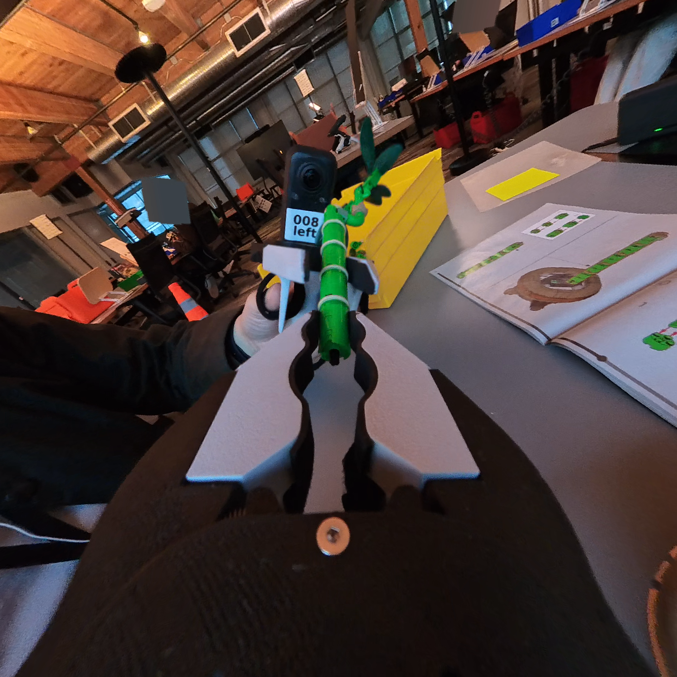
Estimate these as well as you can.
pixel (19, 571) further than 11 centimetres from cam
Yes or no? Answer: Yes.
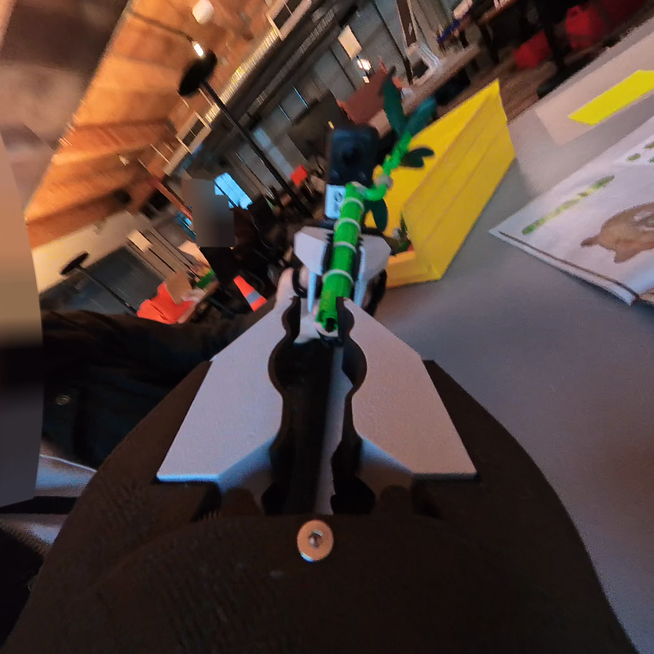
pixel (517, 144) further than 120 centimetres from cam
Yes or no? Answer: No.
